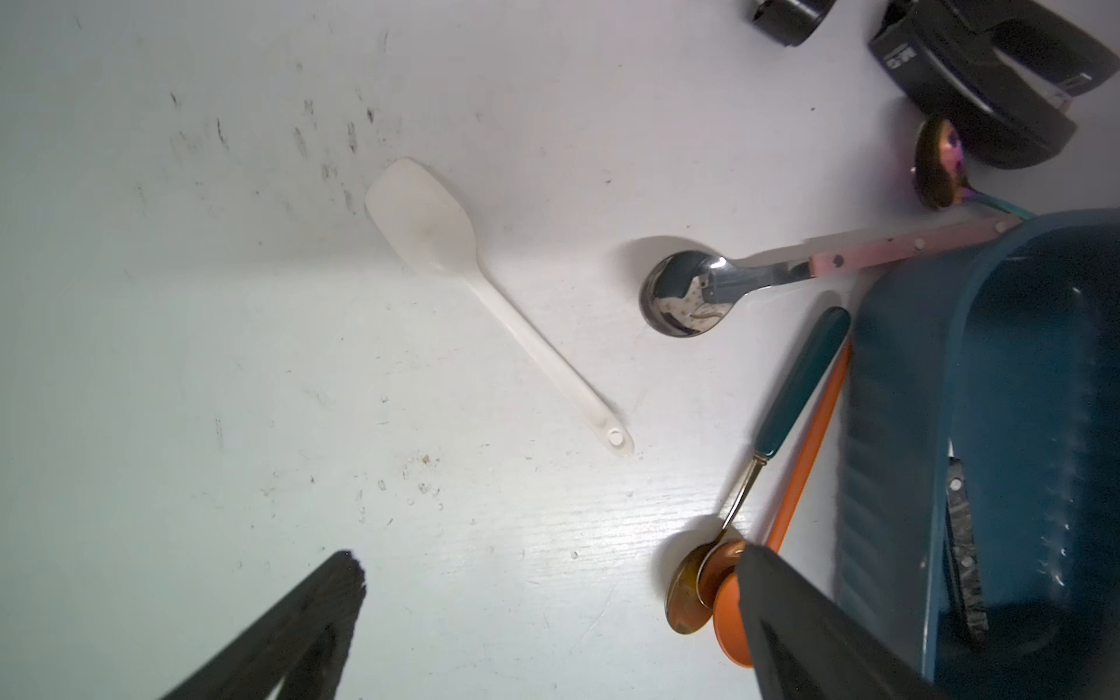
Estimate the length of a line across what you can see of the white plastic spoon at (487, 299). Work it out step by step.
Physical size ≈ 18.5 cm
Endpoints: (381, 173), (620, 456)
Size in pixels = √((620 - 381)² + (456 - 173)²) = 370 px
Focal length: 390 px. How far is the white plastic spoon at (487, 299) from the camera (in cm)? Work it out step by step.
Distance = focal length × physical size / size in pixels = 390 × 18.5 / 370 = 19.5 cm
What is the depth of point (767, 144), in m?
0.204
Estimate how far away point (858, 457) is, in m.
0.205
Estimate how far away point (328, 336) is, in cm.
20.4
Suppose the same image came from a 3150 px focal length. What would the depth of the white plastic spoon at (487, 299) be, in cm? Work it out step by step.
Distance = focal length × physical size / size in pixels = 3150 × 18.5 / 370 = 157.5 cm
